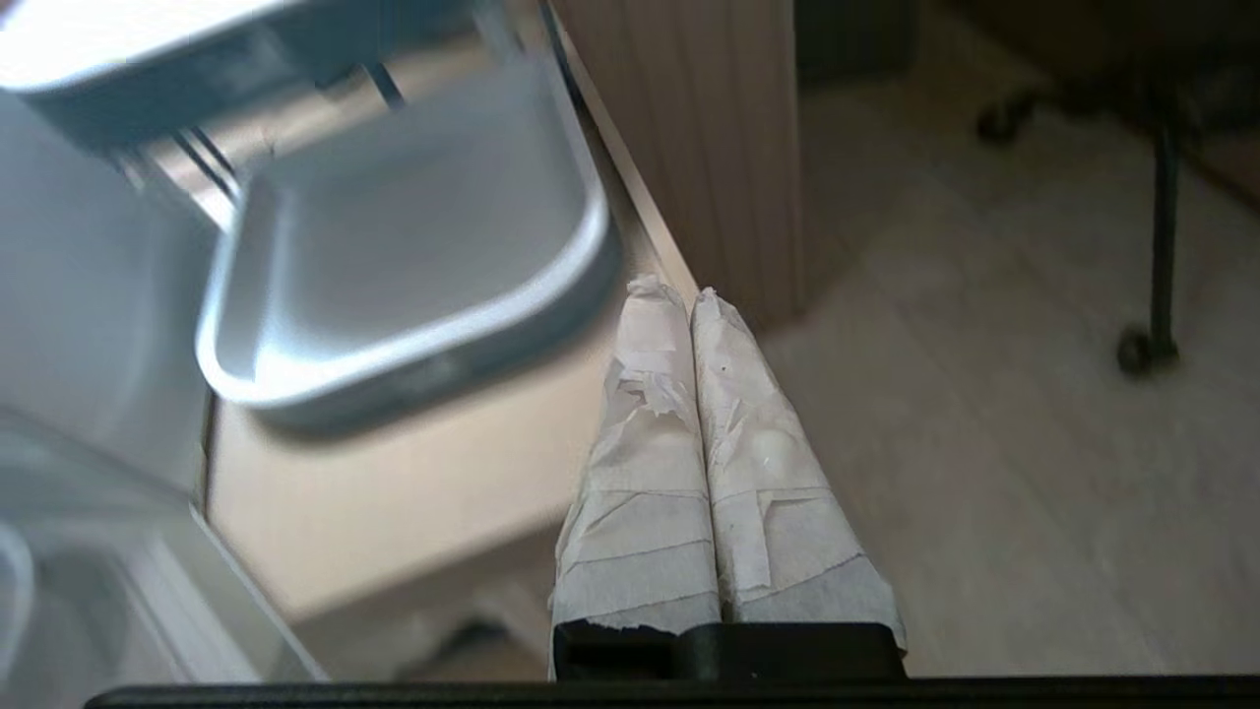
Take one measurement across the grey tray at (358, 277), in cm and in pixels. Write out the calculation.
Actual size ≈ 34.7 cm
Endpoints: (197, 344), (598, 178)
Apparent size = √((598 - 197)² + (344 - 178)²) = 434 px
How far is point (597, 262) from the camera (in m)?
0.482
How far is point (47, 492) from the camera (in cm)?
37.5
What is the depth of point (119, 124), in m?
0.383
